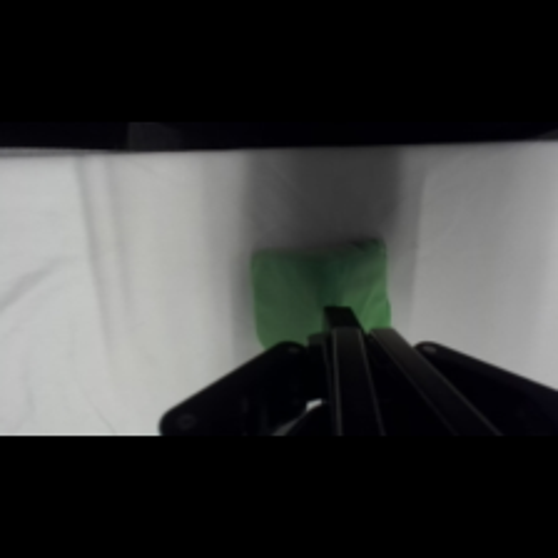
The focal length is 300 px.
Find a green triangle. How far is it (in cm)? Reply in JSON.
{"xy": [312, 290], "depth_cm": 19.3}
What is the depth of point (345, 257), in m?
0.20
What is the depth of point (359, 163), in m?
0.21
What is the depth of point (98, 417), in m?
0.25
